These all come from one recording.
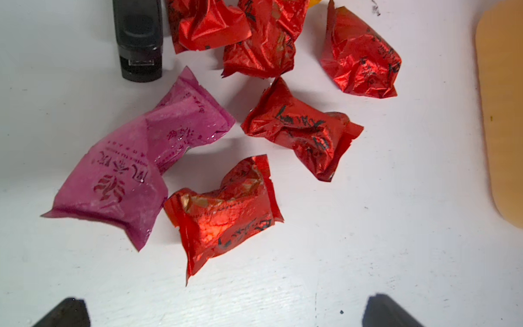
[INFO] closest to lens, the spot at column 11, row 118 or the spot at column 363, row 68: spot at column 11, row 118
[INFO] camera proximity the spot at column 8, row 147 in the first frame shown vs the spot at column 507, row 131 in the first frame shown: spot at column 8, row 147 in the first frame shown
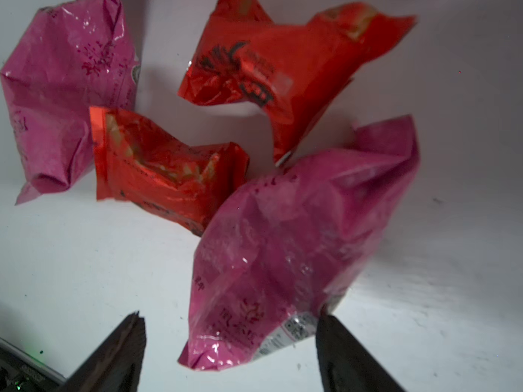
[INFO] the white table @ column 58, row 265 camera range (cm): 21
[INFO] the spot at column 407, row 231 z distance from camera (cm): 12
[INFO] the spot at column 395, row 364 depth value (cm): 14
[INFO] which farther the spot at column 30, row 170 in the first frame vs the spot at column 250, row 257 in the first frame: spot at column 250, row 257 in the first frame
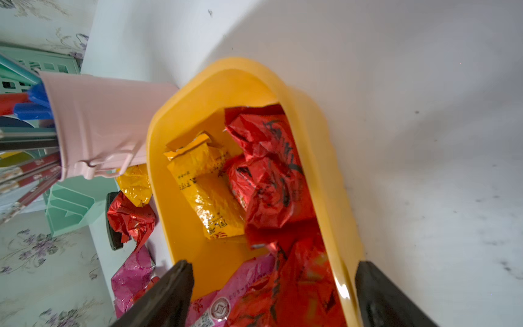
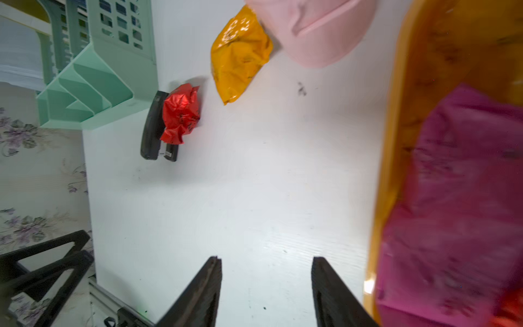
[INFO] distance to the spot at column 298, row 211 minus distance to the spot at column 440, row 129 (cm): 10
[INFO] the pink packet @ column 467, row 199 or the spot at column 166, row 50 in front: pink packet @ column 467, row 199
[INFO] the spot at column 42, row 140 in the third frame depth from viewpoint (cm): 16
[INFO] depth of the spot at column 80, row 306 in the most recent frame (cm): 52
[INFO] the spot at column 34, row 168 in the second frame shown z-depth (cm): 12
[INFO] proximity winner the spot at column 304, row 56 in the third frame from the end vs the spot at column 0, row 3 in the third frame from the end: spot at column 304, row 56 in the third frame from the end
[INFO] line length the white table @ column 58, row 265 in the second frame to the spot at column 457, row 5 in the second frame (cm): 31
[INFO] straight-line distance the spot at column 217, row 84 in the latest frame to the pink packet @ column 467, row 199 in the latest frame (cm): 22
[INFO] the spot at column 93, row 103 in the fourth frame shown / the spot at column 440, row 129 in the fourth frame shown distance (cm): 52
